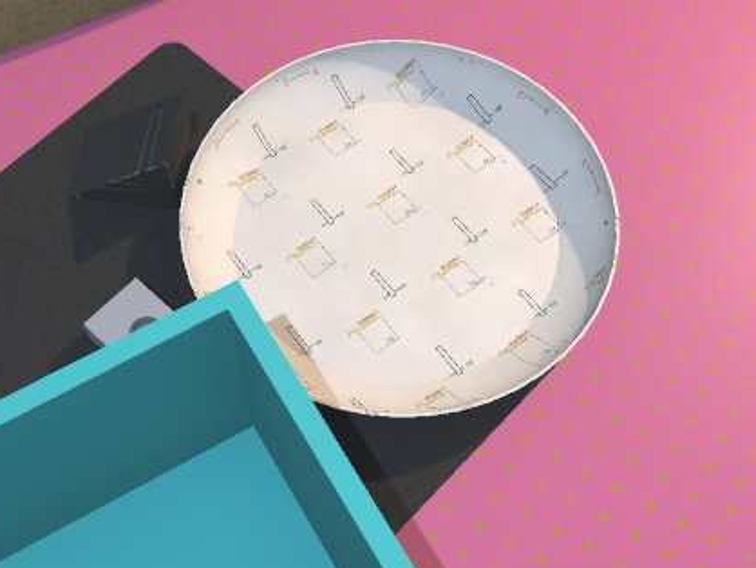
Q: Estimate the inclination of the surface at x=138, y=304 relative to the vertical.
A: 90 deg
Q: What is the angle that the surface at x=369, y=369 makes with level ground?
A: 0 deg
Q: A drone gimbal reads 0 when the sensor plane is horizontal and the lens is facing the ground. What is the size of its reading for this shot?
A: 28 deg
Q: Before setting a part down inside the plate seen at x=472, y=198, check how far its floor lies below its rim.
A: 2.0 cm
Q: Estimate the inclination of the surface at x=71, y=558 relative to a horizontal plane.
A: 0 deg
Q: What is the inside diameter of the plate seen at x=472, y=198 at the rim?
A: 21.0 cm
